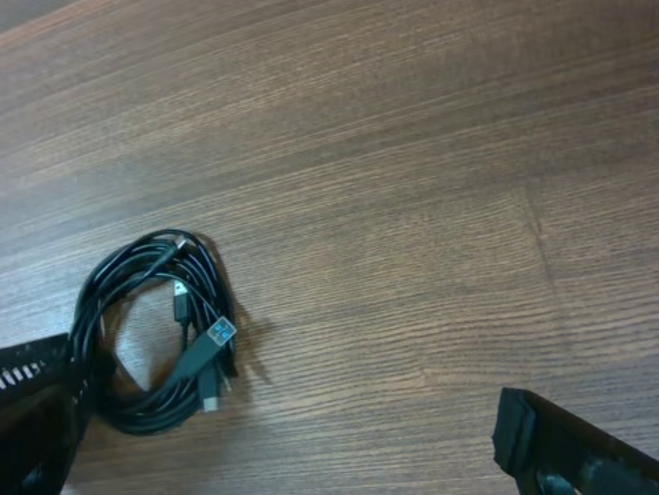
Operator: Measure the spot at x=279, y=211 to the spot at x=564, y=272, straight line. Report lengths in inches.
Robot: ~6.6 inches
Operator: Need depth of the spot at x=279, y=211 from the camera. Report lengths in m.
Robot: ~0.289 metres
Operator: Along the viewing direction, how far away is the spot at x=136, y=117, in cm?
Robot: ~33.4 centimetres
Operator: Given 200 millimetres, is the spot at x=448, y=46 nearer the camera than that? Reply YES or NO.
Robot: NO
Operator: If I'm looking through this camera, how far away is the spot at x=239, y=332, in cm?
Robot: ~27.1 centimetres
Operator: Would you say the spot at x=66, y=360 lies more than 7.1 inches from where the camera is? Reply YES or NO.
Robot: YES
